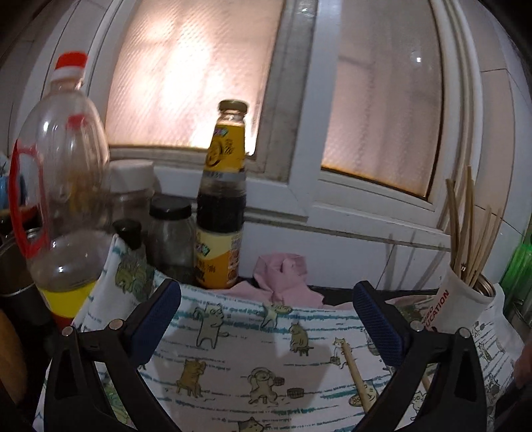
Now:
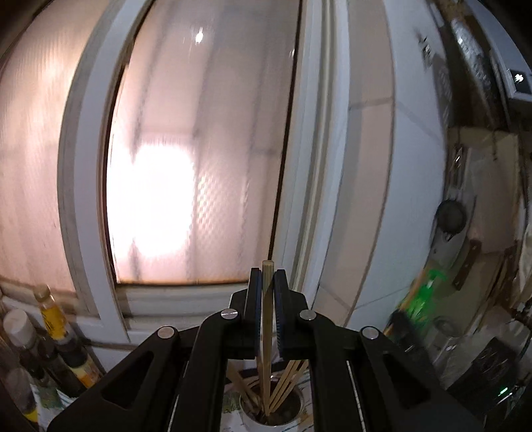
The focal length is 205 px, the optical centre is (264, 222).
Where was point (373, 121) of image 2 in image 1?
[498, 80]
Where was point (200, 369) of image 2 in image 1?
on the gripper
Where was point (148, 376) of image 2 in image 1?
on the gripper
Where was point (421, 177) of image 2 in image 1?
out of view
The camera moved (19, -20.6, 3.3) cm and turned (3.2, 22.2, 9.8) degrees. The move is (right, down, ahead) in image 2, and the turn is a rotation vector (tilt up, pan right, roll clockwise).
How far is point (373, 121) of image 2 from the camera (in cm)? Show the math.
Match in image 1: (498, 80)
Lens distortion: too large to triangulate
Depth ≈ 25.2 cm
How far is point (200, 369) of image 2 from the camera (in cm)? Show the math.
Match in image 1: it moves with the camera, so can't triangulate
Depth ≈ 4.6 cm
